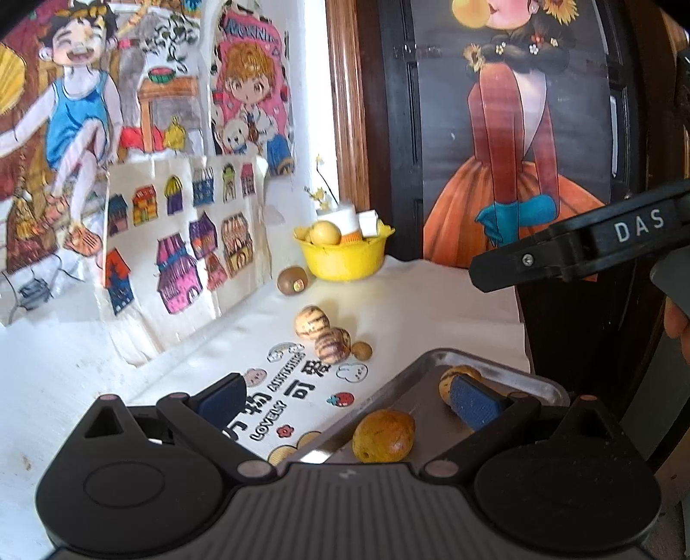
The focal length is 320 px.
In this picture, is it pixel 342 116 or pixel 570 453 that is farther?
pixel 342 116

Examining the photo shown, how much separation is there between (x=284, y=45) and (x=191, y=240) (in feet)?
1.651

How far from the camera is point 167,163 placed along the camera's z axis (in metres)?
0.358

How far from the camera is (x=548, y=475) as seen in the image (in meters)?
0.046

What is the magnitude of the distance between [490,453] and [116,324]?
42.2cm

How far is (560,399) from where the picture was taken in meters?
0.296

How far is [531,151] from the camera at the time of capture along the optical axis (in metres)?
0.727

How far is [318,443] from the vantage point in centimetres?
29.0

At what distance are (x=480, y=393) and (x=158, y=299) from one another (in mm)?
425

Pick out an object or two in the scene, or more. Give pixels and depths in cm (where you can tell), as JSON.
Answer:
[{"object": "plain orange-brown fruit", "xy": [384, 436], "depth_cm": 25.6}, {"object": "metal tray", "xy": [509, 373], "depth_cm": 35.5}, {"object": "striped fruit", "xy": [453, 379]}, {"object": "orange skirt", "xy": [463, 208], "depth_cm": 87.6}]

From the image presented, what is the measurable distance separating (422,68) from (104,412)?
1.001 metres

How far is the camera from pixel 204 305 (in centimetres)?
46.9

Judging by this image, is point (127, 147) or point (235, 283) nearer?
point (127, 147)

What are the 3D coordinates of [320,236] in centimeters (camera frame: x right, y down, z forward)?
(-5.2, -11.8, 59.4)

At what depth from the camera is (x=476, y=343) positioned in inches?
17.49

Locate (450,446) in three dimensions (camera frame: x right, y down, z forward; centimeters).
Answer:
(10.4, 15.0, 28.9)

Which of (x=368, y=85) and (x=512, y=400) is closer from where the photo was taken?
(x=512, y=400)

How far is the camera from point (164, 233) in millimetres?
384
